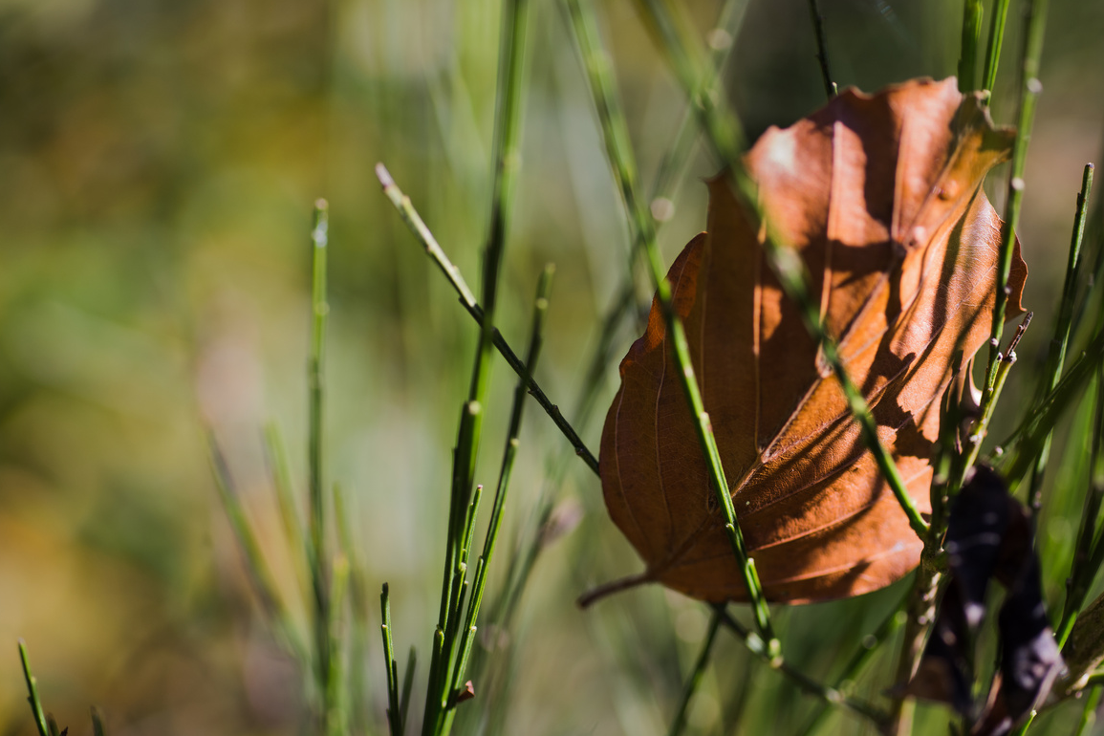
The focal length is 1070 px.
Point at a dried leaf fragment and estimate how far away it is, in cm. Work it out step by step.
Position in the image: (774, 373)
Edge pixels: (695, 595), (945, 80)
Apparent size = sqrt((945 - 695)^2 + (595 - 80)^2) = 572 px
Physical size ≈ 7.0 cm
Distance from the camera = focal length * physical size / apparent size = 1070 * 7.0 / 572 = 13.1 cm
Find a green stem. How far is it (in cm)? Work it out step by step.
Position in the image: (1062, 328)
Edge pixels: (1033, 510), (1090, 163)
Apparent size = sqrt((1090 - 1033)^2 + (510 - 163)^2) = 352 px
Physical size ≈ 4.3 cm
Distance from the camera = focal length * physical size / apparent size = 1070 * 4.3 / 352 = 13.1 cm
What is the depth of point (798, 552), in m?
0.144
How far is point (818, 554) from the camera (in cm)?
14.4
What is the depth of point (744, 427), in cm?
13.6
